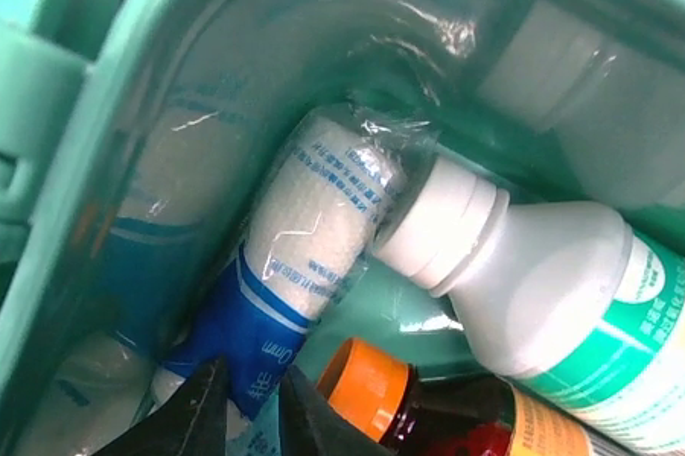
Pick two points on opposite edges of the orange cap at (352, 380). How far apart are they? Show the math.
Actual size: about 2.0 cm
Edge pixels: (328, 366), (398, 406)
Size in the image = sqrt((398 - 328)^2 + (406 - 366)^2) = 81 px
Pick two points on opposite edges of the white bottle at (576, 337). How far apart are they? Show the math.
Actual size: about 4.0 cm
Edge pixels: (544, 395), (636, 234)
Size in the image = sqrt((636 - 544)^2 + (395 - 234)^2) = 185 px
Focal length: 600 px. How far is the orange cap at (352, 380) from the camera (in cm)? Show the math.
Depth = focal length * actual size / size in the image = 600 * 2.0 / 81 = 14.8 cm
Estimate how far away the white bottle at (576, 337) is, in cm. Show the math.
Depth = focal length * actual size / size in the image = 600 * 4.0 / 185 = 13.0 cm
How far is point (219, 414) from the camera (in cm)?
12.5
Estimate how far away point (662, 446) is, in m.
0.133
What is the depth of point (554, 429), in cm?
13.8
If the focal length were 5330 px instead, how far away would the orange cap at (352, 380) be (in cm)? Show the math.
Depth = focal length * actual size / size in the image = 5330 * 2.0 / 81 = 131.6 cm
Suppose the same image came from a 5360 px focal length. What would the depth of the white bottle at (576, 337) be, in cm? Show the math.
Depth = focal length * actual size / size in the image = 5360 * 4.0 / 185 = 115.9 cm
